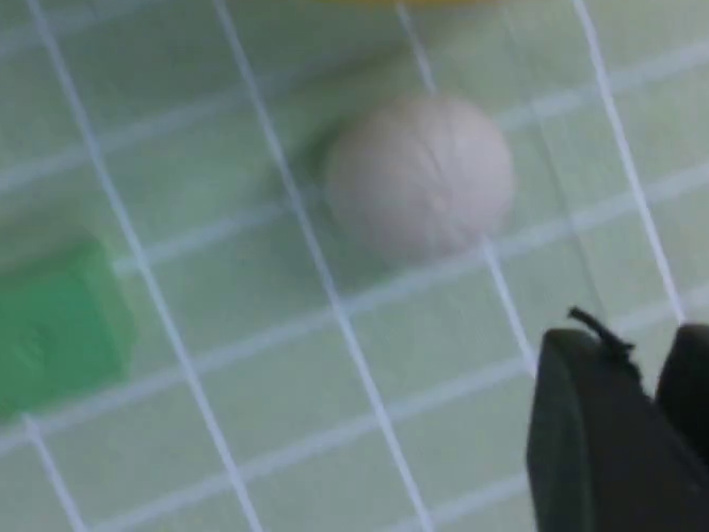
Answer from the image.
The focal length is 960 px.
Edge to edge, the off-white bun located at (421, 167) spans 0.050 metres.
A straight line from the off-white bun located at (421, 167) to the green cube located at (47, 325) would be 0.103 metres long.
